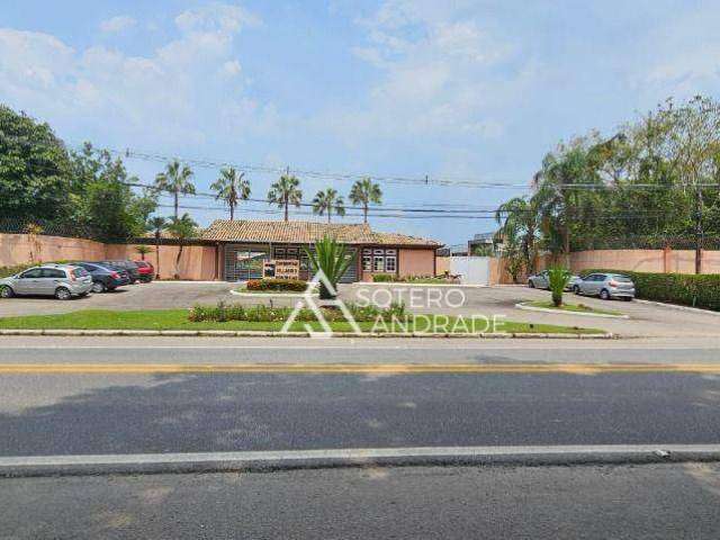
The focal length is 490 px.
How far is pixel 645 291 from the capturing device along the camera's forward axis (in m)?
27.0

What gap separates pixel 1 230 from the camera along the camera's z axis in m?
26.9

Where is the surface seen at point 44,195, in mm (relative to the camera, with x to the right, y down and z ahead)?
(-21952, -5204, 33750)

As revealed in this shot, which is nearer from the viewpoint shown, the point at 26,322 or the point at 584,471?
the point at 584,471

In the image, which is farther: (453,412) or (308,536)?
(453,412)

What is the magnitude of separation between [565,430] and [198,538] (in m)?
3.68

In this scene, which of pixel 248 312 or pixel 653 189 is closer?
pixel 248 312

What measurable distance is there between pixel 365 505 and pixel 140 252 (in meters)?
39.1

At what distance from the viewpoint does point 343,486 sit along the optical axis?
3.68 metres

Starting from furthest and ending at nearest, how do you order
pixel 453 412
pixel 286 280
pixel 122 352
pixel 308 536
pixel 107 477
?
1. pixel 286 280
2. pixel 122 352
3. pixel 453 412
4. pixel 107 477
5. pixel 308 536

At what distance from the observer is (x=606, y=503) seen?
3.46 m

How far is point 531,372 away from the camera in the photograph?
779cm

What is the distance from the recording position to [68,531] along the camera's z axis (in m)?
3.01

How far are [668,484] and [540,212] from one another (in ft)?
121

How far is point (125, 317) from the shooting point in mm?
13883

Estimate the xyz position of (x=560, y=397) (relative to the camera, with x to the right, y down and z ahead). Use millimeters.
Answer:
(2566, 1632, 6199)

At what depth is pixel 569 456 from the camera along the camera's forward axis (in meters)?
4.26

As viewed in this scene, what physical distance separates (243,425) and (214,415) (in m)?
0.51

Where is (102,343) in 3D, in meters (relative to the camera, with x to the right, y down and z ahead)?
(-5.60, 1.61, 10.57)

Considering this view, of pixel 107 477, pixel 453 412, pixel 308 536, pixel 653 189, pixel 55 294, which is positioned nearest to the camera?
pixel 308 536

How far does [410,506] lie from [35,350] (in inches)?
355

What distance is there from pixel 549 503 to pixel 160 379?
5.42 meters

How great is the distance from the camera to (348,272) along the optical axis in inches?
1575
